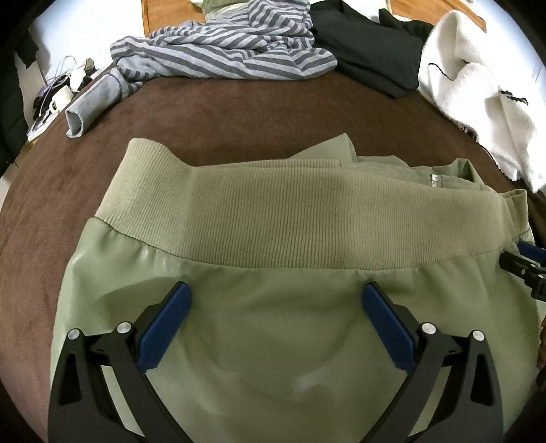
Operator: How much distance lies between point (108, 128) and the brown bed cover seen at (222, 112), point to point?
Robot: 14.8 centimeters
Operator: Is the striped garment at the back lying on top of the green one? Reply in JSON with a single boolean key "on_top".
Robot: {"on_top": false}
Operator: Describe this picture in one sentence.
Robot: A light green garment with a ribbed band lies on a brown cloth surface in front of two dark gripper jaws with blue pads, with other clothes piled behind it.
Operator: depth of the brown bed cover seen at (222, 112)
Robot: 18.7 centimeters
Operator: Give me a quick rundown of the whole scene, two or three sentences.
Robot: A pale green garment with a wide ribbed band is spread across a brown fabric surface, with black and blue gripper parts over its lower portion. Behind it are a grey striped garment, a black one and a fluffy white one. Some cables and small items sit at the upper left, and another gripper shows at the right edge.
